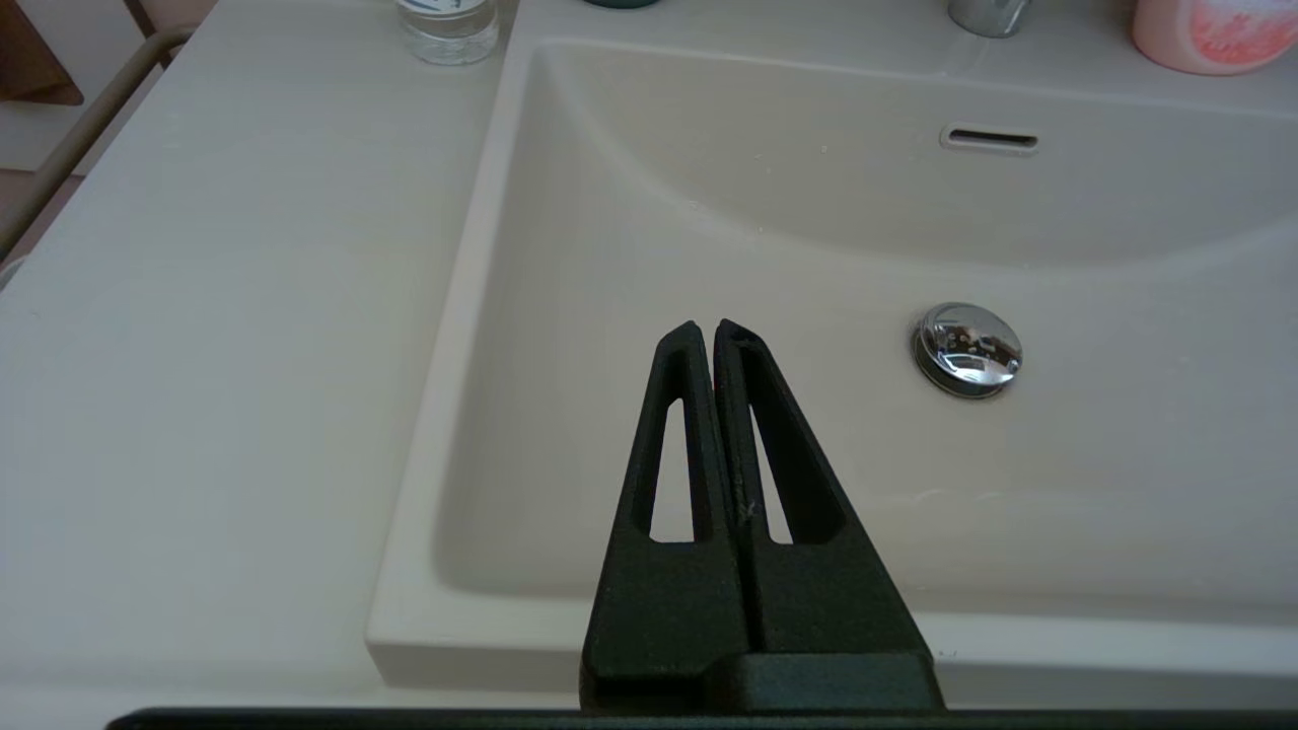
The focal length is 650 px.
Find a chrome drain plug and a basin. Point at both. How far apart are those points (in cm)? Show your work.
Chrome drain plug: pixel (968, 349), depth ~ 42.4 cm
Basin: pixel (812, 234), depth ~ 46.3 cm
Difference in the image plane ~ 12.4 cm
Depth difference = 46.3 - 42.4 = 3.9 cm
Straight-line distance = sqrt(difference in the image plane**2 + depth difference**2) = sqrt(12.4**2 + 3.9**2) = 13.0 cm
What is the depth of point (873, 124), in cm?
41.4
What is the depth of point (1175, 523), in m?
0.378
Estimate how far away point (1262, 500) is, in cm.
38.0
